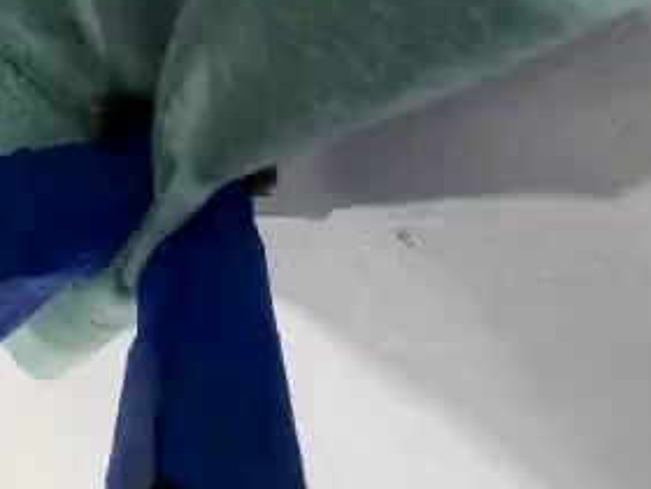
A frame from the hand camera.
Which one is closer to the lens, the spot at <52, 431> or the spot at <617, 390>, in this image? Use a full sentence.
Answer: Of the spot at <52, 431> and the spot at <617, 390>, the lower depth value goes to the spot at <617, 390>.
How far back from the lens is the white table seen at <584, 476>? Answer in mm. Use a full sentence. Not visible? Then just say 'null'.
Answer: The distance from the camera to the white table seen at <584, 476> comes out to 157 mm.
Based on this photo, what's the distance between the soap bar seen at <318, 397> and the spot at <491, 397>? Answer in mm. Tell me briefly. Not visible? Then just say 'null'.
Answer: null
